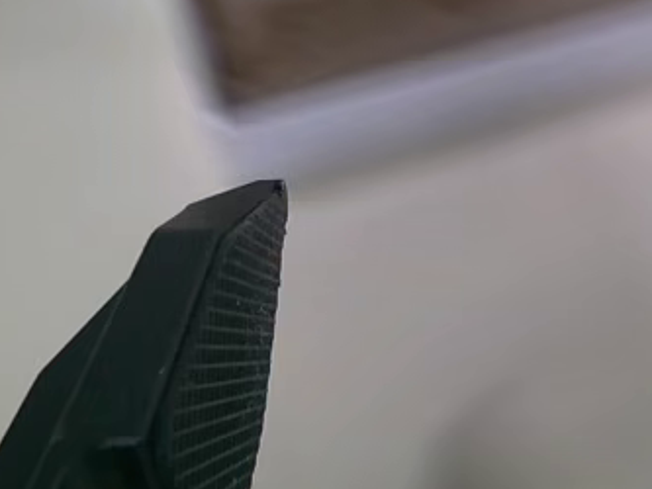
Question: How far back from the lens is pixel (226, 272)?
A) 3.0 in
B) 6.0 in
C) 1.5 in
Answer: A

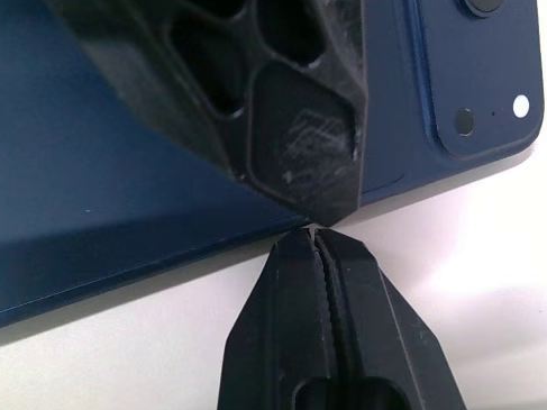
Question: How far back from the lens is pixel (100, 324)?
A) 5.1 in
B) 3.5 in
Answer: B

